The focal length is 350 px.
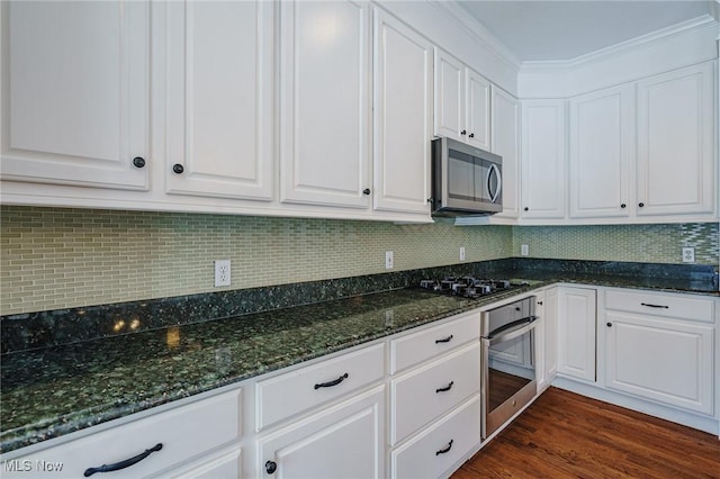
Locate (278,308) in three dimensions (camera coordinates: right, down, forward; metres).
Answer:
(-0.38, 0.33, 1.66)

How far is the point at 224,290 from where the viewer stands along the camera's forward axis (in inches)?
58.9

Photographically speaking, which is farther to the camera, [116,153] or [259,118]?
[259,118]

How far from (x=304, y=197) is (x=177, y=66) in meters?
0.59

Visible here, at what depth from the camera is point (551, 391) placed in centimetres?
275

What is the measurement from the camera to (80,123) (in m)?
0.92

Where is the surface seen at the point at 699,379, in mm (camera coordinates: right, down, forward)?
(2104, 869, 2186)

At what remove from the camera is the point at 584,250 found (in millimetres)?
3105

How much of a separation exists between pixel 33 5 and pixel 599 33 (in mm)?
2995

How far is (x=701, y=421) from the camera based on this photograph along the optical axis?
2.22 m

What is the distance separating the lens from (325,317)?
151 cm

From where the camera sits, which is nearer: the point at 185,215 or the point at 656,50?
the point at 185,215

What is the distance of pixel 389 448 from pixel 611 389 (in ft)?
6.64

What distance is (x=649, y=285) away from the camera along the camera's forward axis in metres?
2.42

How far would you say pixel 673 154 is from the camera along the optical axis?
95.5 inches

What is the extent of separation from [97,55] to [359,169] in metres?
0.97

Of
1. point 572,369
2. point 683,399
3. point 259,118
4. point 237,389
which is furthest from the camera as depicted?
point 572,369

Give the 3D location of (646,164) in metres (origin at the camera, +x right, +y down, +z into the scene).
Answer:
(2.05, -0.54, 2.53)

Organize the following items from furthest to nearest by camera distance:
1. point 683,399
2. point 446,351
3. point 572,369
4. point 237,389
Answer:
point 572,369 → point 683,399 → point 446,351 → point 237,389

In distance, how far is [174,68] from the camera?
1067 millimetres

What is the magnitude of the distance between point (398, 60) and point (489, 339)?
60.2 inches

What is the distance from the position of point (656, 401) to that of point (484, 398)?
1.38m

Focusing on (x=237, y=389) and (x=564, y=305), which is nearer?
(x=237, y=389)
